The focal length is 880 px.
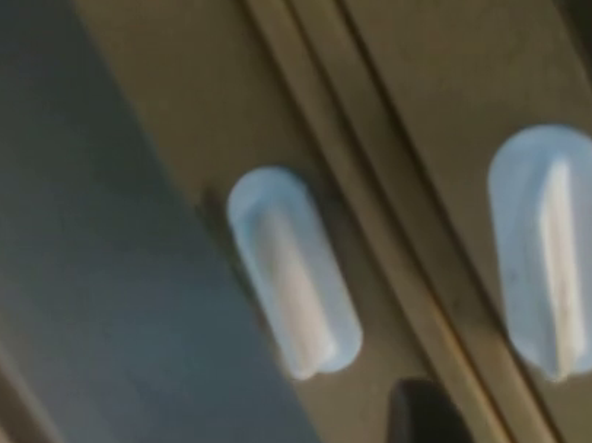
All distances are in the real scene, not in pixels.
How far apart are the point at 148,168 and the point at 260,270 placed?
30mm

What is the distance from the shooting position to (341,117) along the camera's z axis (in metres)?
0.137

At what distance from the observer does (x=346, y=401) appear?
0.158 m

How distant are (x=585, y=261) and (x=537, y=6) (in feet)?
0.122

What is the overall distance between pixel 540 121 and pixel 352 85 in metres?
0.027

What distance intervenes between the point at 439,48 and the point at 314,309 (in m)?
0.046

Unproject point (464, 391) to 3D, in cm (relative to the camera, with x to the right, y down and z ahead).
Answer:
(2.8, 2.9, 14.9)

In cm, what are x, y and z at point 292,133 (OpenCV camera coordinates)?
(-0.1, -1.4, 14.0)

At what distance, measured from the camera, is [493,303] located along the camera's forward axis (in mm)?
142

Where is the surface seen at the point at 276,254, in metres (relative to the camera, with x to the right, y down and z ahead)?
(-0.003, 0.005, 0.144)

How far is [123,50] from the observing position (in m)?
0.144

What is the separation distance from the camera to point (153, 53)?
142mm

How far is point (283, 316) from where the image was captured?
5.78 inches

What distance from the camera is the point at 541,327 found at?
13.7 cm

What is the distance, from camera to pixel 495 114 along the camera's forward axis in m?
0.130

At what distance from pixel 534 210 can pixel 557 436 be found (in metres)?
0.042

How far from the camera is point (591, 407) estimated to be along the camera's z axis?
0.145 m
